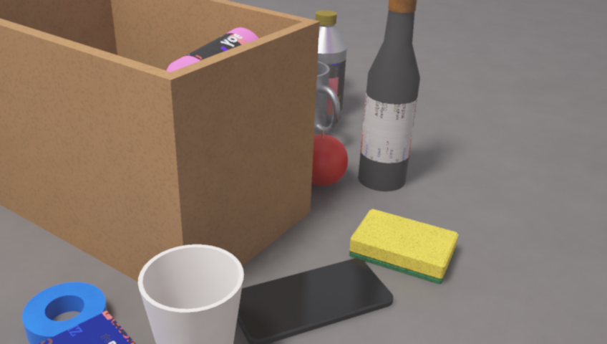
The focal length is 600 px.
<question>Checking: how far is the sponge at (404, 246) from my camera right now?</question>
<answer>59.9 centimetres</answer>
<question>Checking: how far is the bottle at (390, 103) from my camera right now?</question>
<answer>67.8 centimetres</answer>
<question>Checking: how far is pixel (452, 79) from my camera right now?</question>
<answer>107.9 centimetres</answer>
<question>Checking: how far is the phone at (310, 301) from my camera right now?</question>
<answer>54.8 centimetres</answer>
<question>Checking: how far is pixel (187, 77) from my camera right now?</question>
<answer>44.9 centimetres</answer>
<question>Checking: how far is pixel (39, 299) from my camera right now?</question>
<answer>52.1 centimetres</answer>
